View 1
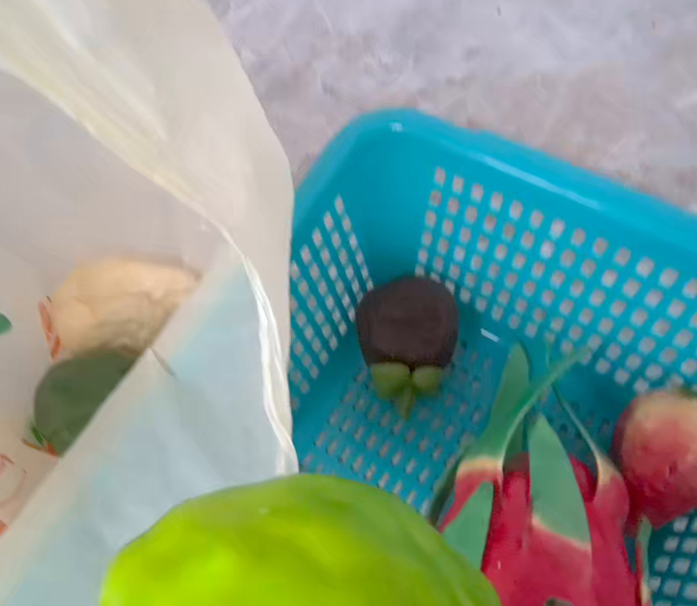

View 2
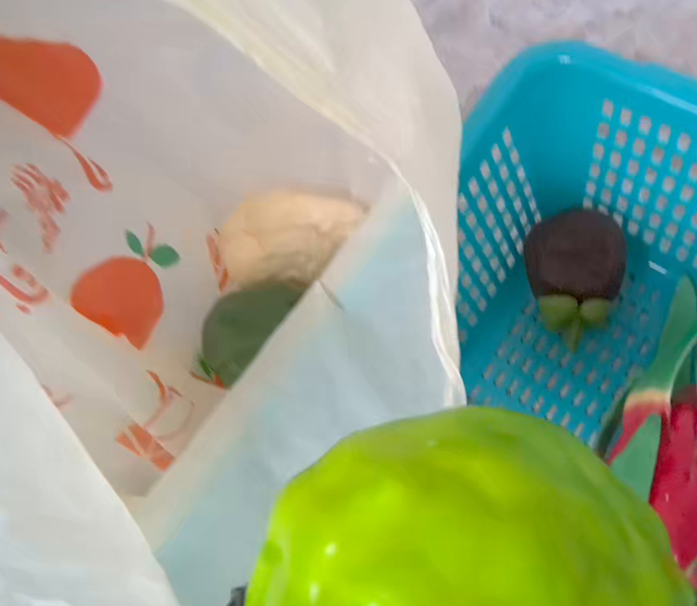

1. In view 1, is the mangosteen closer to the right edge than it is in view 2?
no
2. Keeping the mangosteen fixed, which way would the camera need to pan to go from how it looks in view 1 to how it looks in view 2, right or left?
left
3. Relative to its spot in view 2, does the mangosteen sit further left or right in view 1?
left
